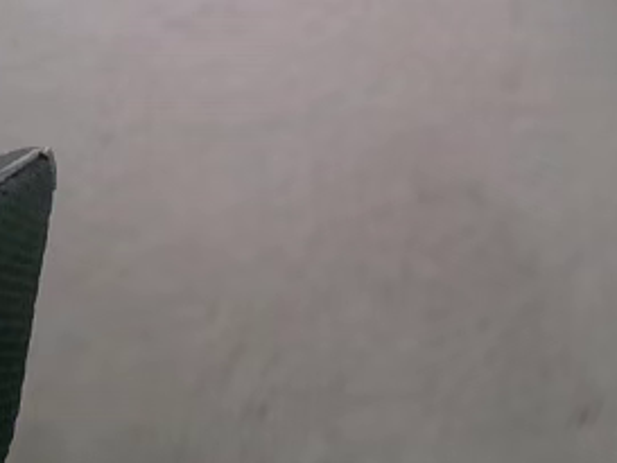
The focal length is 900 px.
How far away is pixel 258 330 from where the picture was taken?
0.13m

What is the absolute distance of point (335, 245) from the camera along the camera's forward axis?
0.14 metres

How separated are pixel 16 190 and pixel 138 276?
4.3cm

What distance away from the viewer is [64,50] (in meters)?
0.15

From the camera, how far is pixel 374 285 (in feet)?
0.45

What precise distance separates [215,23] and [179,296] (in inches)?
2.28

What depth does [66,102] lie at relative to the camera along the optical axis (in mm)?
145

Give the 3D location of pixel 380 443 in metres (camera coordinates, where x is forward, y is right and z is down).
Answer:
(0.124, 0.010, 0.028)

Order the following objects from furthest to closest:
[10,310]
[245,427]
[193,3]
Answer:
[193,3], [245,427], [10,310]

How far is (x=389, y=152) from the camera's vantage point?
15.3 cm

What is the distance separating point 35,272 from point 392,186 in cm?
7.0

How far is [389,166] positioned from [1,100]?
0.07 metres

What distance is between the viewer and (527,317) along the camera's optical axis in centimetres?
13.9

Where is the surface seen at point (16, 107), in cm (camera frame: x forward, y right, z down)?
(14.3, -4.8, -2.0)

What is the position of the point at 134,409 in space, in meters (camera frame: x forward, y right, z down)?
(0.118, -0.023, 0.023)

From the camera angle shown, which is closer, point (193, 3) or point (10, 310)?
point (10, 310)

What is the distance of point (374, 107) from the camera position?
0.16m

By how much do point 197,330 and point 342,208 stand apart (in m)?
0.03

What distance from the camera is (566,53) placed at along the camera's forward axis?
175 millimetres

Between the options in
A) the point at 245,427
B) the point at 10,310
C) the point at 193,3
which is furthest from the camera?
the point at 193,3
